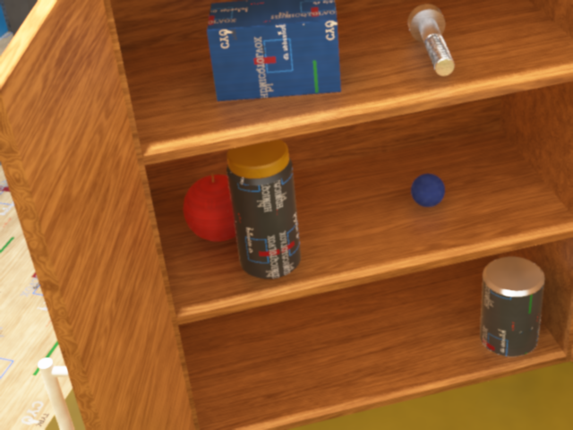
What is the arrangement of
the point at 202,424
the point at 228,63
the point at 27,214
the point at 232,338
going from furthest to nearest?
the point at 232,338 → the point at 202,424 → the point at 228,63 → the point at 27,214

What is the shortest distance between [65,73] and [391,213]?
52.5 centimetres

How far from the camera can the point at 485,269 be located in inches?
45.19

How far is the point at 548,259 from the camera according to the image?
3.802ft

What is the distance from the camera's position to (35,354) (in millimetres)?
2530

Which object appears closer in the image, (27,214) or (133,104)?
(27,214)

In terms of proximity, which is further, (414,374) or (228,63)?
(414,374)

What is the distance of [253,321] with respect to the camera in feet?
4.16

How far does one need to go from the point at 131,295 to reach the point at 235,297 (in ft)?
0.64

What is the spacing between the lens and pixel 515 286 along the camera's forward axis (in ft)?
3.66

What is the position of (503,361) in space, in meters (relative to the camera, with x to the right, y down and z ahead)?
(0.274, 0.185, 1.168)

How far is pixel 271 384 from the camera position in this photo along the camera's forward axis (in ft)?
3.84

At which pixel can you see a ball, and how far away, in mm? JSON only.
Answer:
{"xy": [427, 190], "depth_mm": 1076}

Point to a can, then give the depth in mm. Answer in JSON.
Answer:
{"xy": [511, 306], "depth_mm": 1118}

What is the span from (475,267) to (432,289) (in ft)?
0.26

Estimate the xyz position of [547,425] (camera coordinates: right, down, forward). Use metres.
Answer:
(0.308, 0.248, 1.094)

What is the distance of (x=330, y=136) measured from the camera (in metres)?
1.17

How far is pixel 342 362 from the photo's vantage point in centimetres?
119.0

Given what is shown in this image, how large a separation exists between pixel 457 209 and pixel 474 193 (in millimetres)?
40
